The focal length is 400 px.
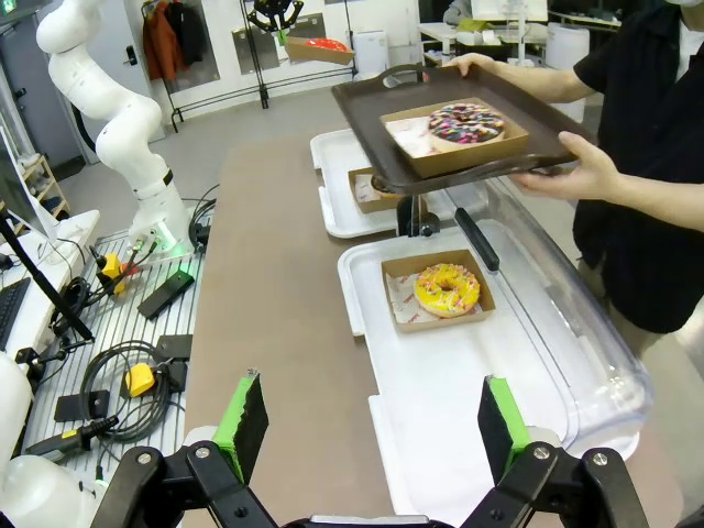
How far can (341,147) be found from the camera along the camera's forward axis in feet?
3.196

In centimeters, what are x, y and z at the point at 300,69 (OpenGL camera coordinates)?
(-56.5, 221.6, -393.5)

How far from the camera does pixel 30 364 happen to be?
0.696 metres

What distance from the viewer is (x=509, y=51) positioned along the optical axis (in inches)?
108.46

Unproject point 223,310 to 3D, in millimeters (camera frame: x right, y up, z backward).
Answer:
(-214, -62, -638)

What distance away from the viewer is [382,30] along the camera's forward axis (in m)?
3.719

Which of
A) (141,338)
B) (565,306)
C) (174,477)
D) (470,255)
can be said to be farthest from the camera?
(141,338)

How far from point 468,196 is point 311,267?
1.037 ft

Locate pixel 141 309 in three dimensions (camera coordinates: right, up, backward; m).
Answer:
(-0.501, -0.086, -0.852)

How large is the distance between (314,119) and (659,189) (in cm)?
335.7

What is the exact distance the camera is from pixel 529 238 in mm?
411

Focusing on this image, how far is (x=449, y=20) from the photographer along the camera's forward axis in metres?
2.875

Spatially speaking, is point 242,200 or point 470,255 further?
point 242,200

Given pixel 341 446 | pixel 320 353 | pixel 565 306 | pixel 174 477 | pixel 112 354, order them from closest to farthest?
pixel 174 477, pixel 565 306, pixel 341 446, pixel 320 353, pixel 112 354

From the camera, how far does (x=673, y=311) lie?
0.525 metres

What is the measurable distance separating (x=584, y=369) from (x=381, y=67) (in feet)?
13.891

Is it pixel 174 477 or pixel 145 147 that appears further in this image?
pixel 145 147

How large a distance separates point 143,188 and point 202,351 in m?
0.535

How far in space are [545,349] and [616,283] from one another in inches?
17.43

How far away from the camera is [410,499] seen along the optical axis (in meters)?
0.374

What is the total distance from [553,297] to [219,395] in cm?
44.0

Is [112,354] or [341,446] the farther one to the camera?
[112,354]

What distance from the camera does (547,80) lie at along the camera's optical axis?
2.068 feet
